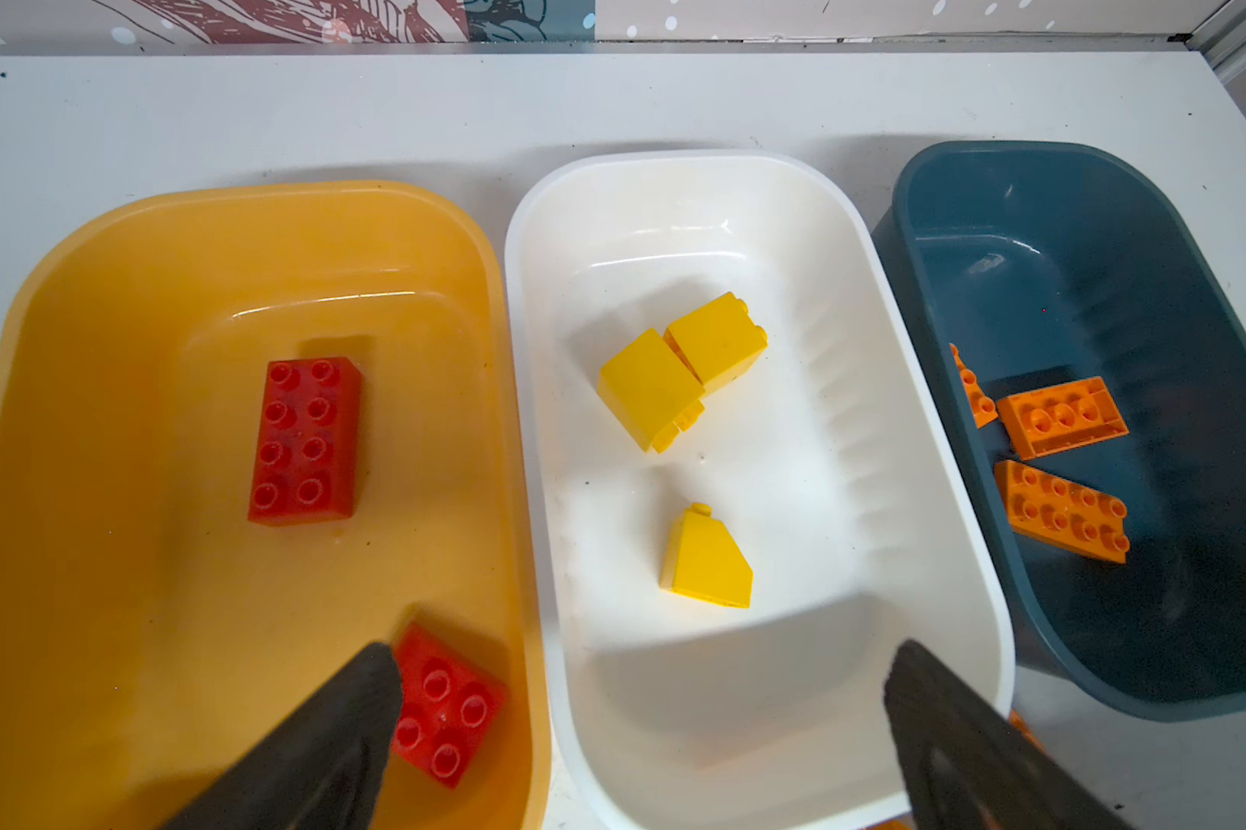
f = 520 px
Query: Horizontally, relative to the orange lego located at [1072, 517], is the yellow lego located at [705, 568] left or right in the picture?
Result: left
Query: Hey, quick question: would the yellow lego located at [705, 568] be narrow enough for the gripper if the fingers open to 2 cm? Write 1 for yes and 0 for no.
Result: 0
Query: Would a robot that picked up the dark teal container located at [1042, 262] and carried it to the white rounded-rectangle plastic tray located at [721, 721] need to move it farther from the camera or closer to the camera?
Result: closer
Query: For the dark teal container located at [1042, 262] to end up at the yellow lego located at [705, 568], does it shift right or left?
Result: left
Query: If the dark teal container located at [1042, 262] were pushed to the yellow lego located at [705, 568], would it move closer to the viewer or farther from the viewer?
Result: closer
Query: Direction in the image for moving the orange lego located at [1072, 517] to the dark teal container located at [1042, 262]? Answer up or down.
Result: up
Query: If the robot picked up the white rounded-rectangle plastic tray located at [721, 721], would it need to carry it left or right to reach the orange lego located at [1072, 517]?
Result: right
